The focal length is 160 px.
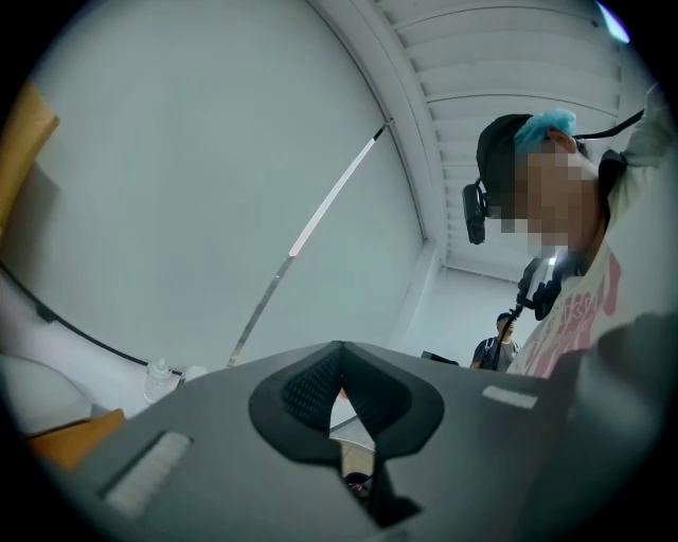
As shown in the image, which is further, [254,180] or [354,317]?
[354,317]

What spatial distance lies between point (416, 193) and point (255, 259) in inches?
71.80

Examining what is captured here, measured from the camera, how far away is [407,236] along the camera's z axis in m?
1.736

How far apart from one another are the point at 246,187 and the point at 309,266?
1.494 feet

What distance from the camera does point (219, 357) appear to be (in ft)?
1.731

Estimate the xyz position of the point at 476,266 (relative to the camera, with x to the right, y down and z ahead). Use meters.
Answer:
(2.553, -0.028, 2.485)

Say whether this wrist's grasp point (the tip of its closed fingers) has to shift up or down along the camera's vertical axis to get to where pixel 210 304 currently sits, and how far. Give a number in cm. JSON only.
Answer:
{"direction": "down", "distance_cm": 8.1}

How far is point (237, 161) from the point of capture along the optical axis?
1.478 feet

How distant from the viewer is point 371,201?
1.088m

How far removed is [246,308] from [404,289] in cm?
185.0

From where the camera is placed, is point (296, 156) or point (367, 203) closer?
point (296, 156)

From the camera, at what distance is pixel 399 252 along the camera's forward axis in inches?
64.80

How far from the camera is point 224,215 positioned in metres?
0.468

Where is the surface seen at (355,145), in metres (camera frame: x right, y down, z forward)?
(0.093, -0.766, 0.856)

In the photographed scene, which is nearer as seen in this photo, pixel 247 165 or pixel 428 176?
pixel 247 165

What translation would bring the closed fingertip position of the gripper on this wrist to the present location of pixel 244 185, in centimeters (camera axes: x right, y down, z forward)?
(-35.8, -35.2, 38.3)

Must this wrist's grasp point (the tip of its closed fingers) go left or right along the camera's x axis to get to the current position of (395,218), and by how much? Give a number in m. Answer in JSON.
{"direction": "right", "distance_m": 0.512}

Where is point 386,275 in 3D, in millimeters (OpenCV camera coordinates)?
(435, 77, 1491)

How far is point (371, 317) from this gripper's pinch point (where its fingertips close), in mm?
1406

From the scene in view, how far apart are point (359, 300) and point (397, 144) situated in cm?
143.3

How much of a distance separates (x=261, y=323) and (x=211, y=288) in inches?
10.68

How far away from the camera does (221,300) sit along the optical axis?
0.514 m

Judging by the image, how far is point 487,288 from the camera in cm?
237.6

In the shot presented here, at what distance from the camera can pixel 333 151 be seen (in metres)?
0.748

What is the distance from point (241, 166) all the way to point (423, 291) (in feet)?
7.483

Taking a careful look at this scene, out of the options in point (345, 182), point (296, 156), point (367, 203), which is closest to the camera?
point (296, 156)

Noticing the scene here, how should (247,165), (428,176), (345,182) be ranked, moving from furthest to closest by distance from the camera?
(428,176) → (345,182) → (247,165)
